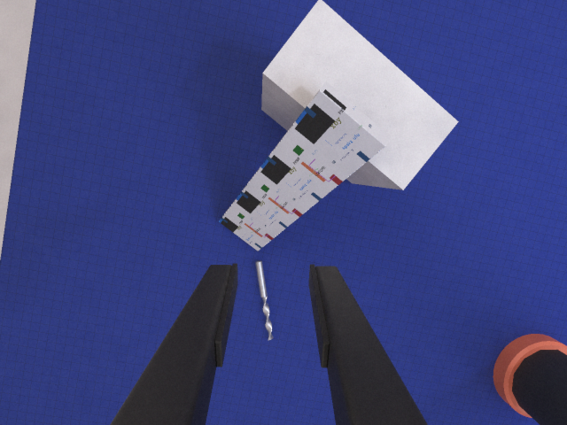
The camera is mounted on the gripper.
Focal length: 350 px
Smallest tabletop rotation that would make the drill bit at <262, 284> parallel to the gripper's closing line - 81°
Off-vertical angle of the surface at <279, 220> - 39°
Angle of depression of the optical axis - 82°
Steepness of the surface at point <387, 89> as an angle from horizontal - 0°
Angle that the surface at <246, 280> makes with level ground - 0°
